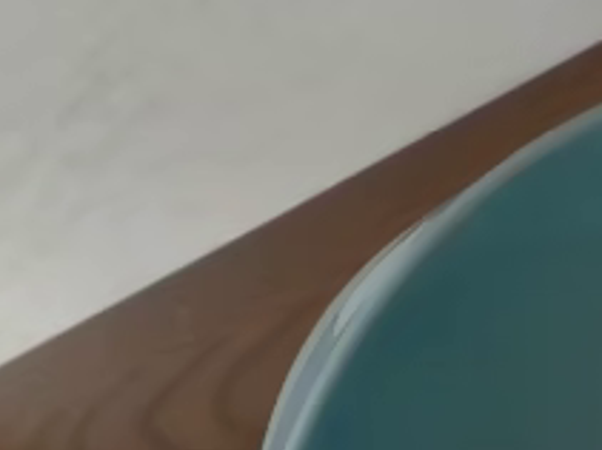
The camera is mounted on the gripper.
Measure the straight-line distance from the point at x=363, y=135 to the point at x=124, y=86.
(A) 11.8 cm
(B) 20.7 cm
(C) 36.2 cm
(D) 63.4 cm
(A)
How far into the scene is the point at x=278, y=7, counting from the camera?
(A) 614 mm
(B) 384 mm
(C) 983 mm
(B)
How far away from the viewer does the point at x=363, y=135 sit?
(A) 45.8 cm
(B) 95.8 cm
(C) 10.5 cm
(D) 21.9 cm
(A)
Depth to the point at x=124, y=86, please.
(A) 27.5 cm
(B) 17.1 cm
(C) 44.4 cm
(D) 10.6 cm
(C)
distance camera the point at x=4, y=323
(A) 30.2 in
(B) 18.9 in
(A)
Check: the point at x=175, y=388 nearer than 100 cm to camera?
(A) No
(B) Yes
(B)
